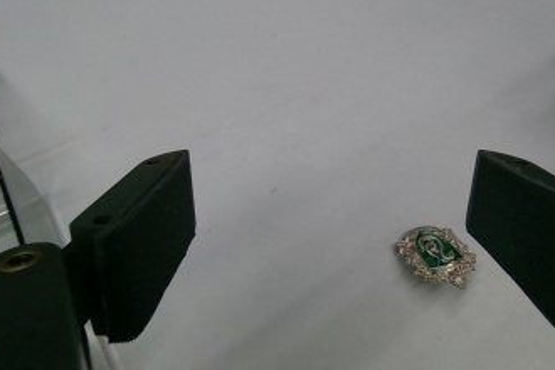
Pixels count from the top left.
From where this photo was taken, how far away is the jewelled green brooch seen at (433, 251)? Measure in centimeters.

Around 18.0 centimeters.

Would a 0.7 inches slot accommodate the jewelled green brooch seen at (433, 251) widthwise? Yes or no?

no

